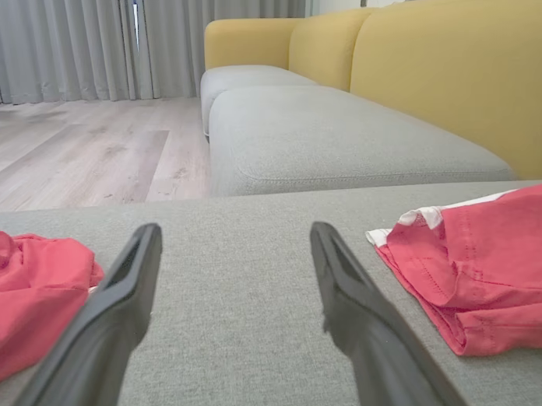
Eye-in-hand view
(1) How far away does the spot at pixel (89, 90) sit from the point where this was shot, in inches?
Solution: 133.2 in
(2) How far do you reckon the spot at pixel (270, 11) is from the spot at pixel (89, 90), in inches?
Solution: 70.9 in
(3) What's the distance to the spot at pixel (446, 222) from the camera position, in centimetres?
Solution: 30.0 cm
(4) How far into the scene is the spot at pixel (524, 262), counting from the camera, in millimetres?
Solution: 272 mm
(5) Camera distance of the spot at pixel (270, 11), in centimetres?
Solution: 337.4 cm
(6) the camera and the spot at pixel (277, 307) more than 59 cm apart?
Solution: No
